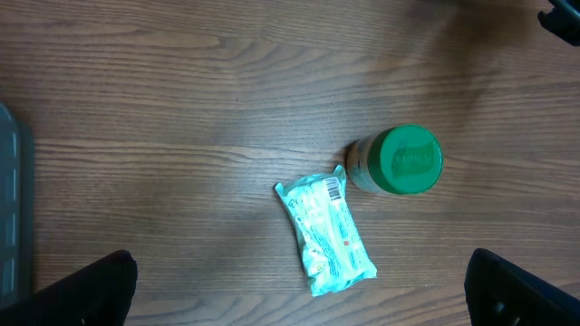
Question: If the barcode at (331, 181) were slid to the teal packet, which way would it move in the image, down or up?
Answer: down

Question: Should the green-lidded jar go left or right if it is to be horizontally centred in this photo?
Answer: left

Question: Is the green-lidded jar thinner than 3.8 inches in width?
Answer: yes

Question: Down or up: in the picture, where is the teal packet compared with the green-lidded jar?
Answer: down

